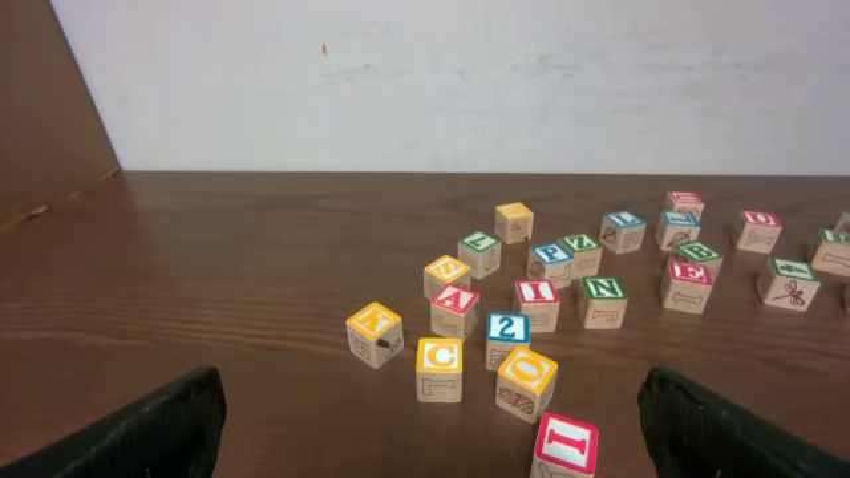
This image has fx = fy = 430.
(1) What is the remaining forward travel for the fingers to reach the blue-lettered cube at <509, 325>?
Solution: 17.5 cm
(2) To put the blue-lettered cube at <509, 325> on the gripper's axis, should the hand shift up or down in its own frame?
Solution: down
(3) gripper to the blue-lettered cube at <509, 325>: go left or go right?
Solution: right
